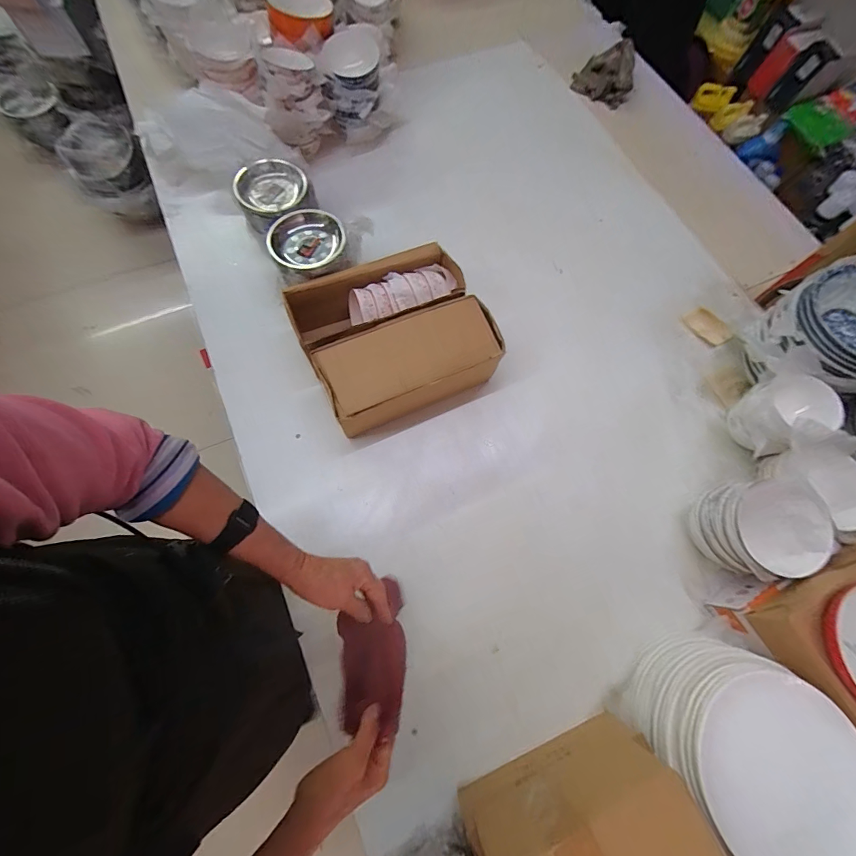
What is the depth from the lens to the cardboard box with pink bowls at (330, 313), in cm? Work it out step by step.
Edges: (293, 331), (452, 258)
True span across the view ≈ 36.6 cm
Apparent span = sqrt((452 - 293)^2 + (331 - 258)^2) = 175 px
Focal length ≈ 390 px
Distance = focal length * true span / apparent span = 390 * 36.6 / 175 = 81.6 cm
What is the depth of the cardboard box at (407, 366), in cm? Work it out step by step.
Edges: (328, 395), (496, 324)
True span across the view ≈ 36.4 cm
Apparent span = sqrt((496 - 328)^2 + (395 - 324)^2) = 182 px
Distance = focal length * true span / apparent span = 390 * 36.4 / 182 = 78.0 cm
